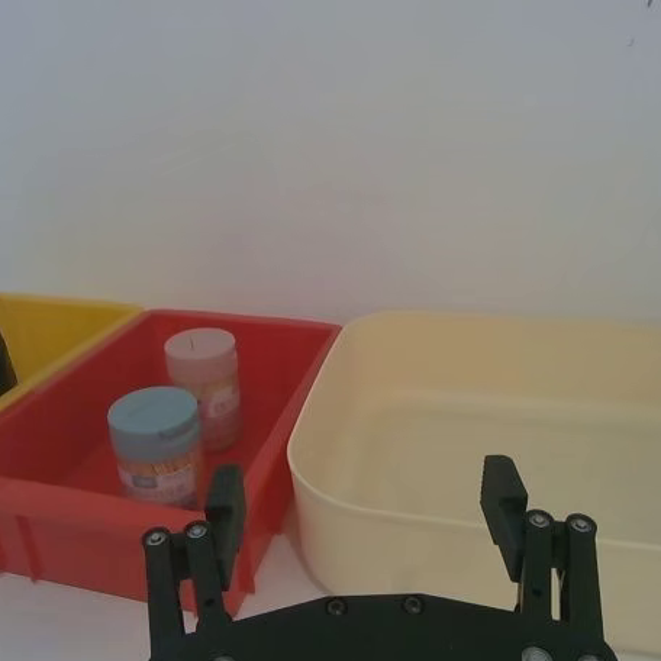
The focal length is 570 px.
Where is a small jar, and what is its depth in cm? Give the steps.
Pixel: (154, 423)
Endpoints: (115, 450), (200, 446)
Size in the image = sqrt((200 - 115)^2 + (450 - 446)^2) = 85 px
True size: about 4.4 cm
Depth = focal length * true size / size in the image = 570 * 4.4 / 85 = 29.5 cm
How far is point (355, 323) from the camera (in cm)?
41.7
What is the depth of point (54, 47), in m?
0.46
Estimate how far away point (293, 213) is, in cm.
47.2
